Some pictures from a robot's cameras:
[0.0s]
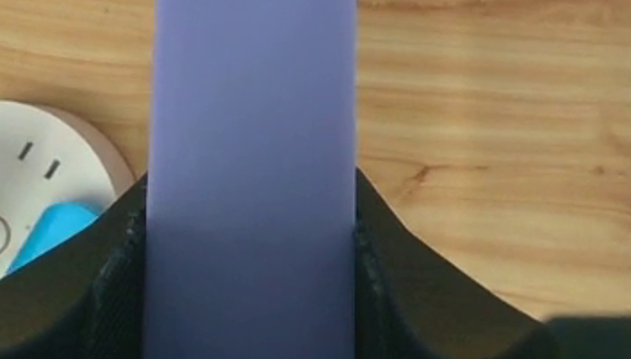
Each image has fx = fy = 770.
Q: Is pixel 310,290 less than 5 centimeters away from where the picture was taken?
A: no
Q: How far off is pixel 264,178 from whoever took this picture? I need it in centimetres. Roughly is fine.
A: That's 11 centimeters.
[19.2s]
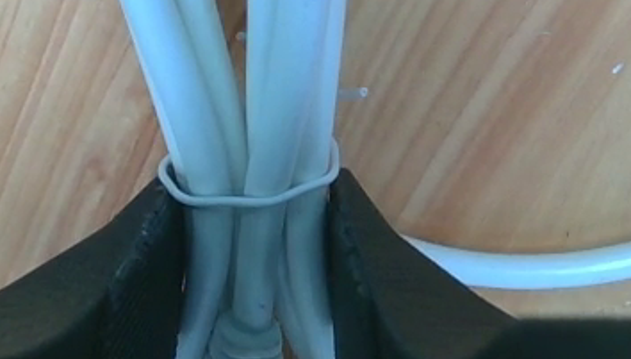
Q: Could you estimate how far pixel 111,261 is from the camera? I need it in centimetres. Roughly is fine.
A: Its depth is about 10 centimeters.
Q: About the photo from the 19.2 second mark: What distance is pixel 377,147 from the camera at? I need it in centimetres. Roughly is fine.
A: Depth: 16 centimeters.
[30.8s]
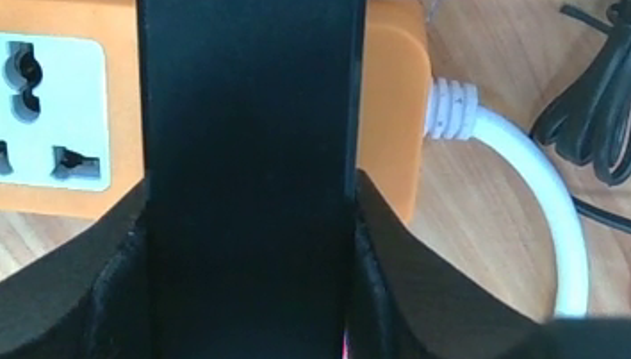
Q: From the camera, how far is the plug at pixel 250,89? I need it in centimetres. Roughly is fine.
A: About 10 centimeters from the camera.
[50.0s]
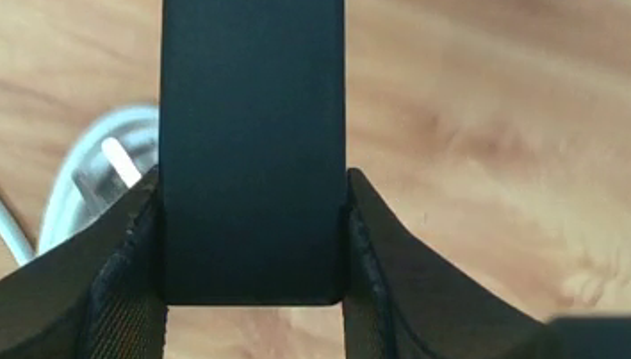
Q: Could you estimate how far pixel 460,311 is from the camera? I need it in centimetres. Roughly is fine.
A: Pixel 460,311 sits about 8 centimeters away.
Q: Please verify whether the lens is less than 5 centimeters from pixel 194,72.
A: no
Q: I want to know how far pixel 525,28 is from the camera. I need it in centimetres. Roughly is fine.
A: Close to 26 centimeters.
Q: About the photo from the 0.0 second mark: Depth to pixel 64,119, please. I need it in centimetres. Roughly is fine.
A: Its depth is about 28 centimeters.
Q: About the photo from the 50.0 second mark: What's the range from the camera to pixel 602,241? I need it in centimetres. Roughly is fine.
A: The camera is 28 centimeters from pixel 602,241.
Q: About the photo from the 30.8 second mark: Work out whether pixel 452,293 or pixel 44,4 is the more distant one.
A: Pixel 44,4 is further.
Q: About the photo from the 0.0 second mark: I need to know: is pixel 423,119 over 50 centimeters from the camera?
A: no
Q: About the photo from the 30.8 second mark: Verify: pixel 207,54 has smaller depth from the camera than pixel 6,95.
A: yes
